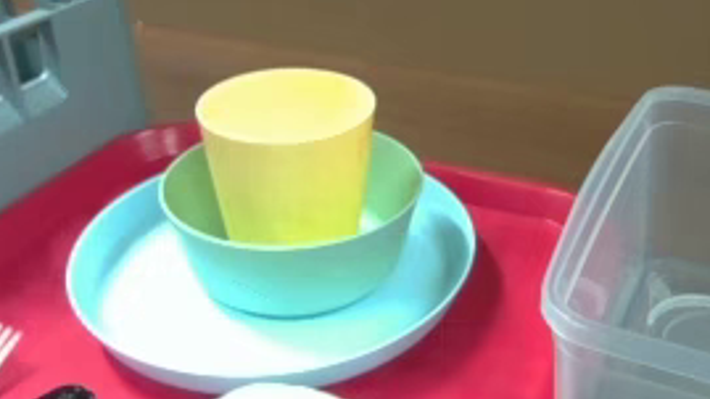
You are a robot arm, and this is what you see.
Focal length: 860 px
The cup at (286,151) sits 36.3 centimeters from the camera.
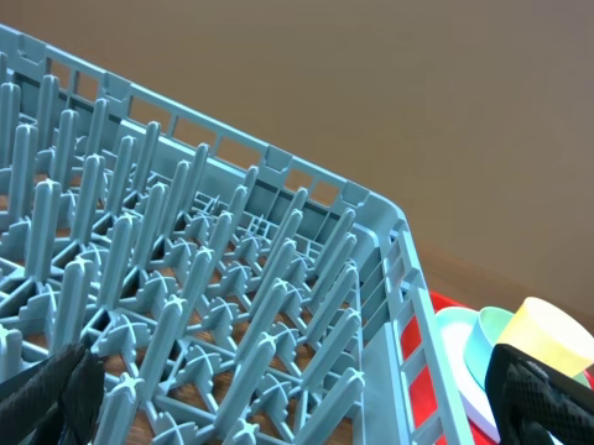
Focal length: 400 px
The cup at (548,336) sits 35.8 centimeters from the camera.
